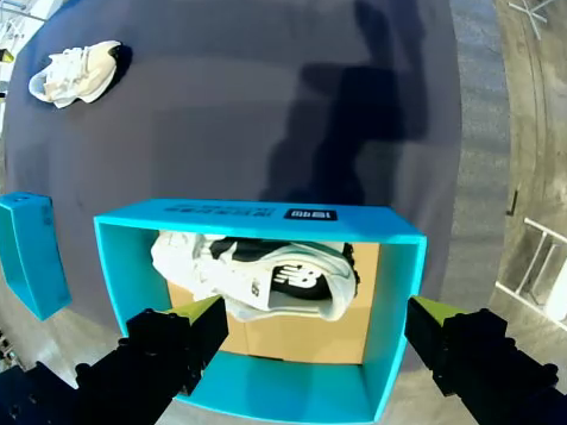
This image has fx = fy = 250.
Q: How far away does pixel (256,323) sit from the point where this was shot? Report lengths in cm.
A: It's about 39.7 cm away.
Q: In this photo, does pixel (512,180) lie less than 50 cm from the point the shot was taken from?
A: no
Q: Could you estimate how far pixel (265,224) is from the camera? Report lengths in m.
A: Roughly 0.235 m from the viewpoint.
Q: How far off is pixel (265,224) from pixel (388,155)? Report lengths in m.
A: That's roughly 0.199 m.
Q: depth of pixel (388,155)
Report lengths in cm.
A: Roughly 31.6 cm.
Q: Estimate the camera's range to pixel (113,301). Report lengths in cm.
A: 27.5 cm.
